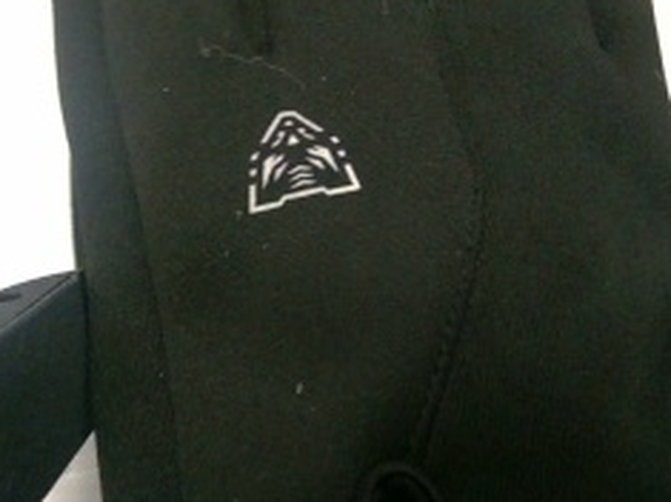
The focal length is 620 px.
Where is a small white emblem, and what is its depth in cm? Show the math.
Pixel: (301, 166)
Edge pixels: (248, 167), (340, 146)
Span in pixels = √((340 - 248)² + (167 - 146)²) = 94 px
Actual span ≈ 1.5 cm
Depth = focal length · actual span / span in pixels = 620 · 1.5 / 94 = 9.9 cm
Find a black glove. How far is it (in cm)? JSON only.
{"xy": [392, 320], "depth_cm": 9.1}
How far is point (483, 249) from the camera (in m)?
0.095
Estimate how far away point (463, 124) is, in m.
0.104
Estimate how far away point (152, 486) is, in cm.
8.4
